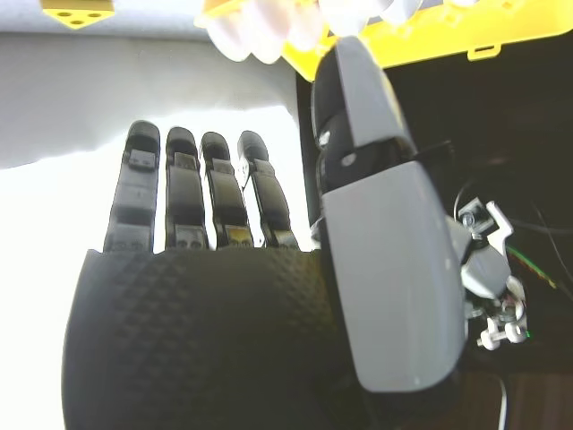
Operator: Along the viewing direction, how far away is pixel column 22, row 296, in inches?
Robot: 11.4 in
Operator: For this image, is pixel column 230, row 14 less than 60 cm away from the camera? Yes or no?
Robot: yes
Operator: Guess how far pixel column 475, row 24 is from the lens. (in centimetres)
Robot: 25.0 cm
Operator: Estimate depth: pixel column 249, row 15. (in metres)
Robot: 0.223 m
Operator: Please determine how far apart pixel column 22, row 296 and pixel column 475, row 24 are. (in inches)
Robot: 20.7 in
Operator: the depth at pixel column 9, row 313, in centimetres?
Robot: 28.3 cm
